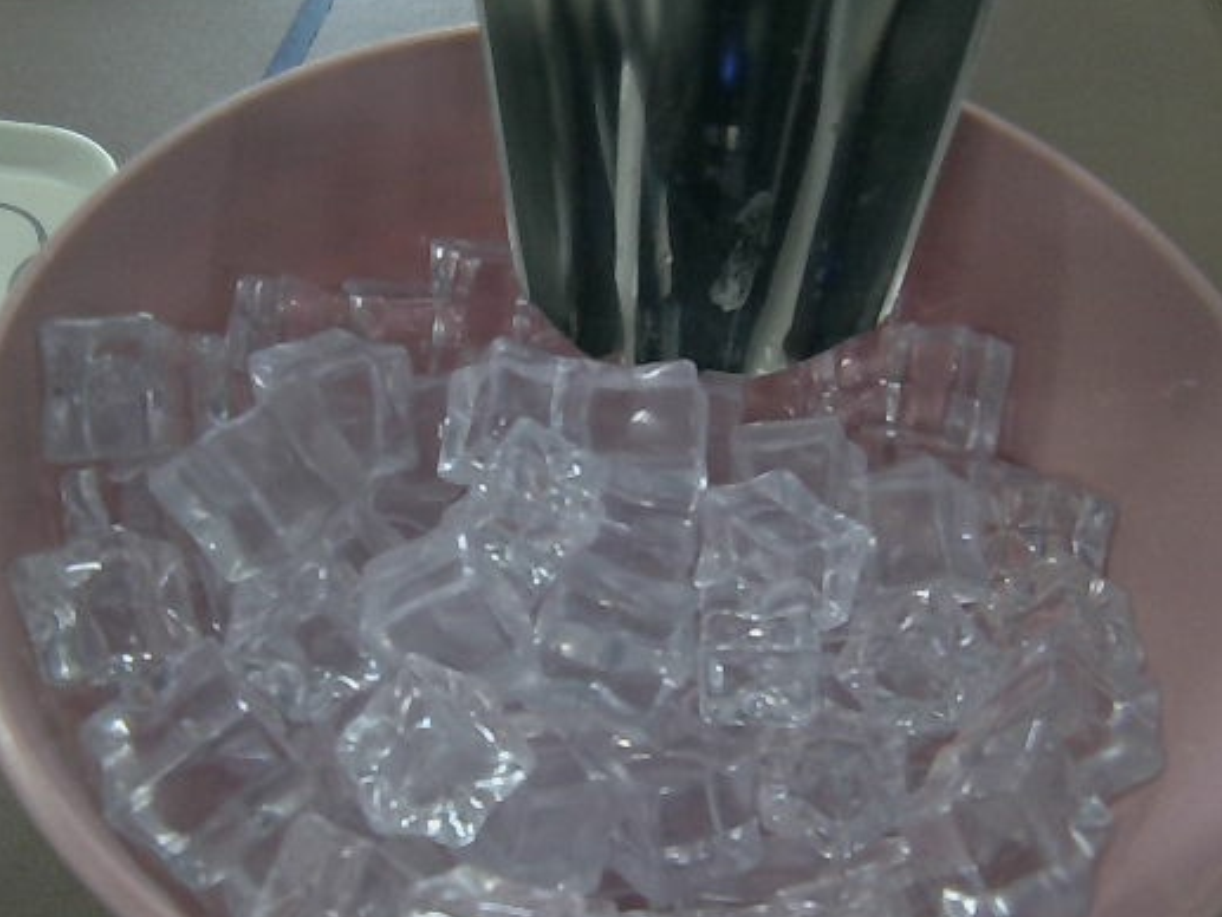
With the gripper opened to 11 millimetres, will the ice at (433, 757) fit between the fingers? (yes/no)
no
